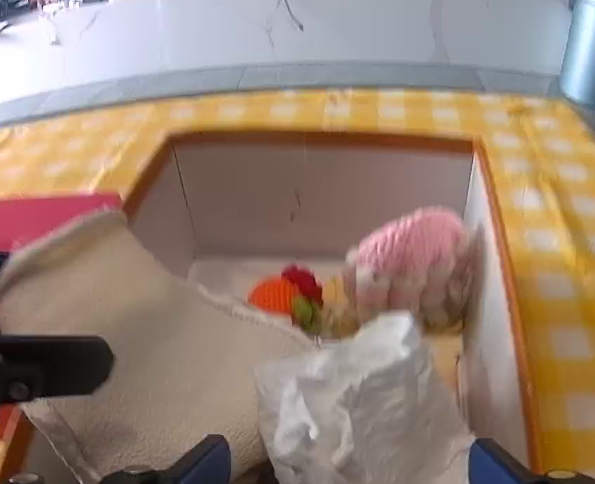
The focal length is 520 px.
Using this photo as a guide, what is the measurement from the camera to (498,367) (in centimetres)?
23.2

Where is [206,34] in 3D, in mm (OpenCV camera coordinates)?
(-317, -711, 1672)

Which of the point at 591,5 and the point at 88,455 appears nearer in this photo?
the point at 88,455

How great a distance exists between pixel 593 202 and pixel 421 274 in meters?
0.251

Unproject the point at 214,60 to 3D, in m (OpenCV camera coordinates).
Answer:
(-0.295, -0.634, 1.733)

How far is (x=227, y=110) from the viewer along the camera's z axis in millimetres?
589

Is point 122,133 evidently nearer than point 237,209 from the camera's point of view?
No

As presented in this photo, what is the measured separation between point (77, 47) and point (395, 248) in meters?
1.823

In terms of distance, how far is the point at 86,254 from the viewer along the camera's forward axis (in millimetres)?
207

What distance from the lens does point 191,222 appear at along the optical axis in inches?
15.41

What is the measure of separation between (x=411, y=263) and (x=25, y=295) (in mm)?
198

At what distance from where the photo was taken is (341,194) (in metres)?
0.359

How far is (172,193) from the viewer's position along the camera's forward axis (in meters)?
0.356

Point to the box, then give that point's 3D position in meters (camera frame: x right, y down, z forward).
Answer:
(489, 243), at (0.103, -0.001, 0.269)

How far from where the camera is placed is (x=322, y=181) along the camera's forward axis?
0.354 m

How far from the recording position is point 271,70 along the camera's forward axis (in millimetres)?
1688

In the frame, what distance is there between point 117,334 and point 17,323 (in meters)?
0.041

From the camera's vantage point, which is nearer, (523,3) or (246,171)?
(246,171)
